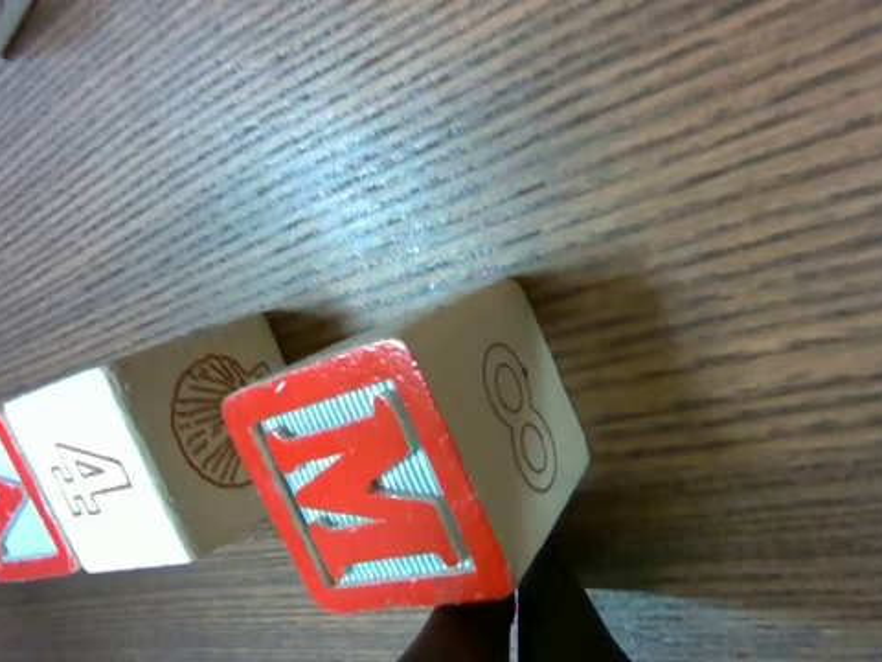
width of the cube at pixel (408, 438) in scene: 4.0 cm
the cube at pixel (408, 438) observed depth: 6.2 cm
